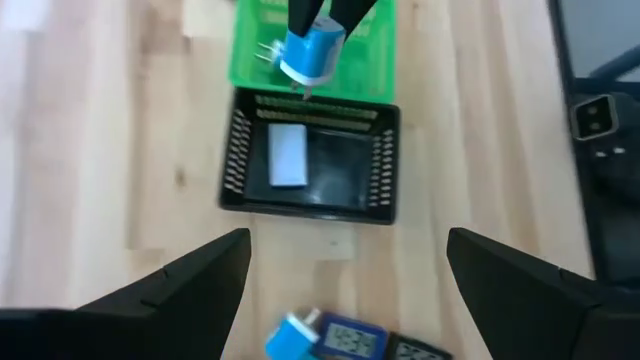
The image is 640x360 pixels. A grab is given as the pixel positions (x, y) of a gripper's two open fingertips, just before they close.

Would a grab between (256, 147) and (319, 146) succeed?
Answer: Yes

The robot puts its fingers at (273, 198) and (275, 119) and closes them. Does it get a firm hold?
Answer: No

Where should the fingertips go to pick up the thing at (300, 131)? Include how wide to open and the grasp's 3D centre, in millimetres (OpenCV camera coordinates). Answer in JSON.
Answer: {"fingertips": [[260, 157], [315, 158]], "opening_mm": 56, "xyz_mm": [-35, -25, 333]}

